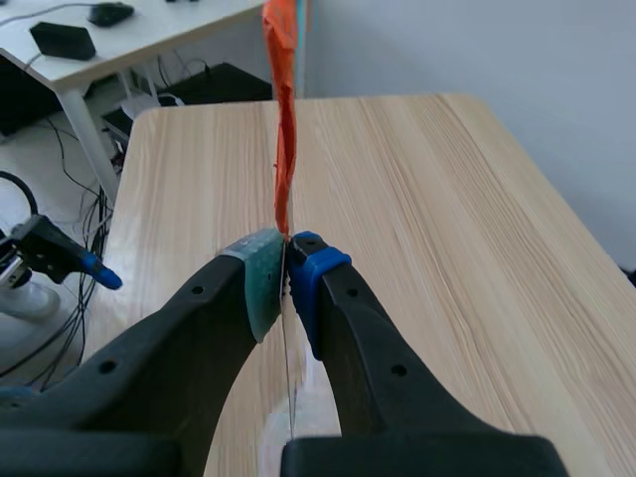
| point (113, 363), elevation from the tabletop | 11.8 inches |
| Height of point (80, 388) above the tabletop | 12.0 inches |
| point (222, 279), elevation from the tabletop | 11.4 inches |
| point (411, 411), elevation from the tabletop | 12.0 inches |
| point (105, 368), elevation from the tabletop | 11.8 inches |
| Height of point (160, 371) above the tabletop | 11.7 inches |
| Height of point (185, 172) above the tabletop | 0.0 inches |
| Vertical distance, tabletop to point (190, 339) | 11.5 inches |
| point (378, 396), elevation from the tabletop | 11.9 inches |
